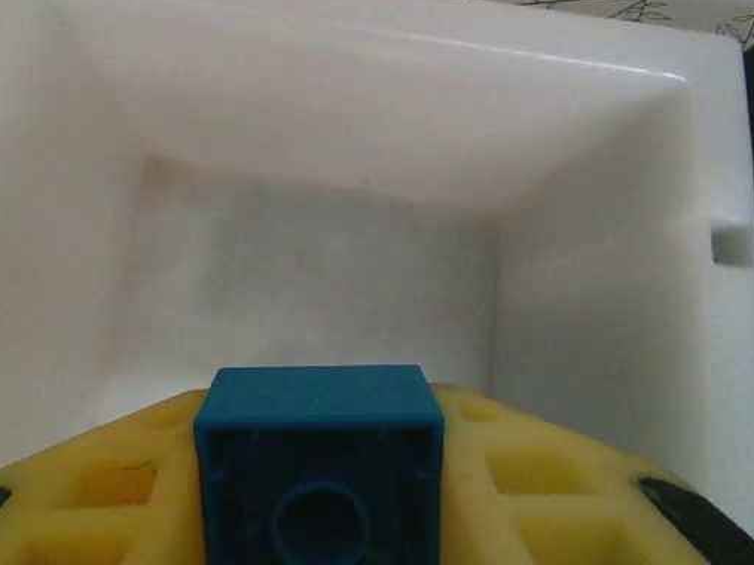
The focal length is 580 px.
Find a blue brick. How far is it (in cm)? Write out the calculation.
Position in the image: (320, 439)
Opposite edges: (200, 464), (440, 464)
Apparent size = 440 − 200 = 240 px
Real size ≈ 2.9 cm
Distance = focal length × real size ÷ apparent size = 580 × 2.9 ÷ 240 = 7.0 cm
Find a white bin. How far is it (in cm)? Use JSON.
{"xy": [336, 128], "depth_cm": 13.4}
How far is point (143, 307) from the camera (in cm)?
15.0
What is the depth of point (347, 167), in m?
0.15
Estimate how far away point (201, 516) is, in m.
0.07
